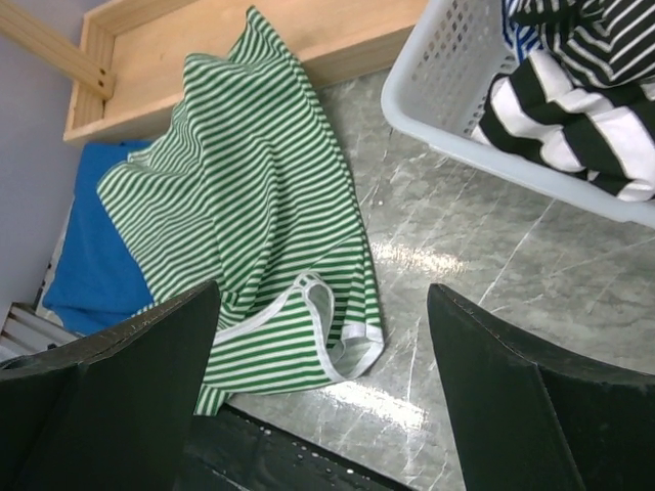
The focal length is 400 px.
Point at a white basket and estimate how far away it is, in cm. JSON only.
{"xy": [453, 53], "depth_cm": 36.7}
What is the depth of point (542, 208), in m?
0.365
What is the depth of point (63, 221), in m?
0.682
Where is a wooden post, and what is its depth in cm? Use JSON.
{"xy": [18, 26], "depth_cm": 53.0}
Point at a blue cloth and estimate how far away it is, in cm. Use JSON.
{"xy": [98, 288], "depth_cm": 52.9}
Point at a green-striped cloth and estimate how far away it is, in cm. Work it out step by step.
Location: (239, 199)
Endpoints: (184, 93), (316, 387)
Size in the image = √((316 − 184)² + (387 − 93)²) = 322 px
Physical size ≈ 35.8 cm
Distance = focal length × physical size ÷ size in the image = 400 × 35.8 ÷ 322 = 44.5 cm
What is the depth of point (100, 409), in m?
0.077
